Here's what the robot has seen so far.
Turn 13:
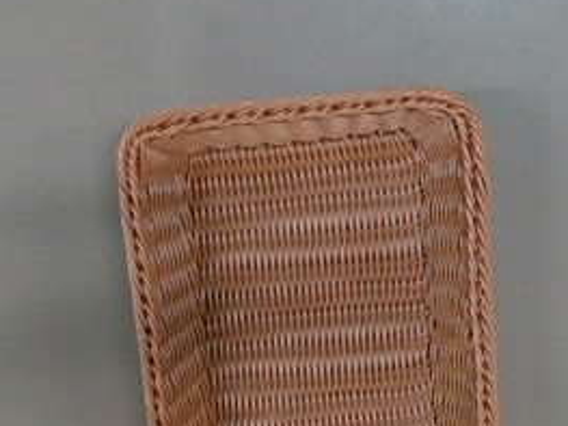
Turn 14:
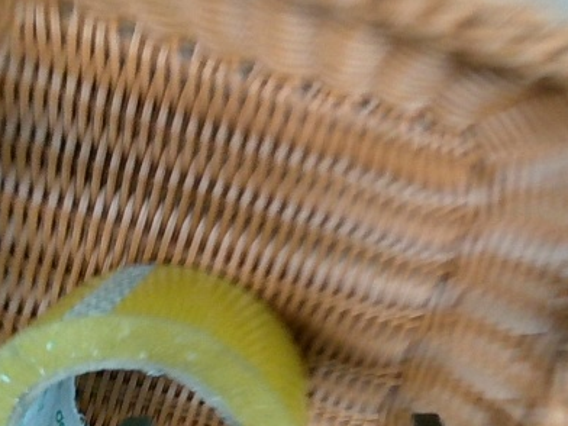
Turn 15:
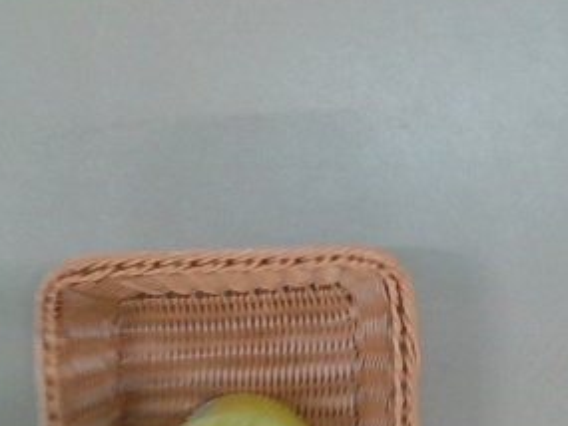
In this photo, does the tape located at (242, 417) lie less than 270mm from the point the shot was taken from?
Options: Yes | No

No

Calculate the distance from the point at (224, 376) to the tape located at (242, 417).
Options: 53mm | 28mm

53mm

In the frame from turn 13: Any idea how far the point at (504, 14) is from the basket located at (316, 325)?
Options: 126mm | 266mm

266mm

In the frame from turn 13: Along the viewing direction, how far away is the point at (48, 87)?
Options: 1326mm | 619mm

619mm

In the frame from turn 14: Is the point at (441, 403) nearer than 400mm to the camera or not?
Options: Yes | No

Yes

